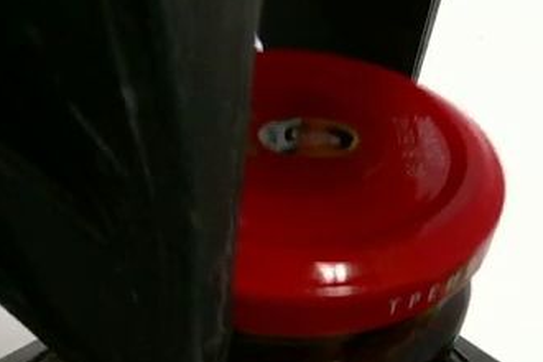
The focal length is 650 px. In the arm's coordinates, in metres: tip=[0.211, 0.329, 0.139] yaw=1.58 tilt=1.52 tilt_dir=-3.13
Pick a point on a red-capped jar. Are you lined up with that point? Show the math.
Red-capped jar: pixel (372, 204)
Where the gripper would land, going straight down: (256, 336)
Error right in the image: about 0.013 m
Error up in the image: about -0.016 m (as if seen from straight overhead; perspective puts the point's pixel above the landing spot)
Image right, in the arm's axes = (cos(yaw), sin(yaw)) = (cos(1.58), sin(1.58)) = (-0.009, 1.000)
Image up, in the arm's axes = (-sin(yaw), cos(yaw)) = (-1.000, -0.009)
Move = error right * image right + error up * image up = 0.013 * (-0.009, 1.000) + (-0.016) * (-1.000, -0.009) = (0.016, 0.013) m
New position = tip + move = (0.211, 0.329) + (0.016, 0.013) = (0.227, 0.342) m
Length of the move = sqrt(0.016^2 + 0.013^2) = 0.021 m
Lined up (within 0.02 m)? 0.021 >= 0.02, so no
